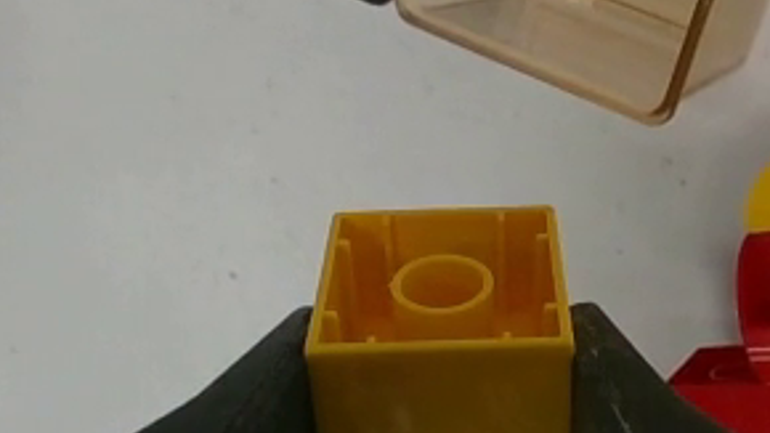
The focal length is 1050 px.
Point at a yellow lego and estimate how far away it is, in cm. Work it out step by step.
Pixel: (439, 341)
Edges: (306, 343), (571, 337)
Size in the image = sqrt((571 - 306)^2 + (343 - 337)^2) = 265 px
Physical size ≈ 3.2 cm
Depth = focal length * physical size / size in the image = 1050 * 3.2 / 265 = 12.7 cm
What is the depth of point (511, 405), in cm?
13.1
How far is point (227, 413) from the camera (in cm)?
10.3
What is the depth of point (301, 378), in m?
0.121
